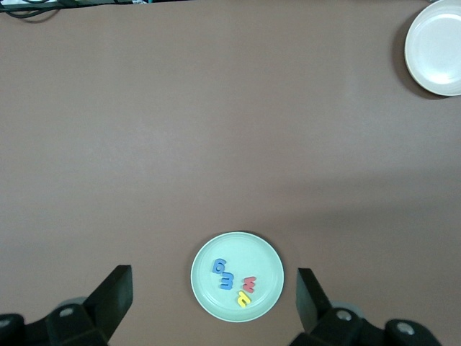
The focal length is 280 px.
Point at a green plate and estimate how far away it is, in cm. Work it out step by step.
Position in the image: (235, 257)
Endpoints: (191, 276), (283, 276)
Apparent span = 283 - 191 = 92 px
Actual span ≈ 19.9 cm
Distance from the camera = focal length * actual span / apparent span = 280 * 19.9 / 92 = 60.6 cm
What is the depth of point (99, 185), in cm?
61.3
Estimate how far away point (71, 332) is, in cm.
9.1
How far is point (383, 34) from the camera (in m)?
0.599
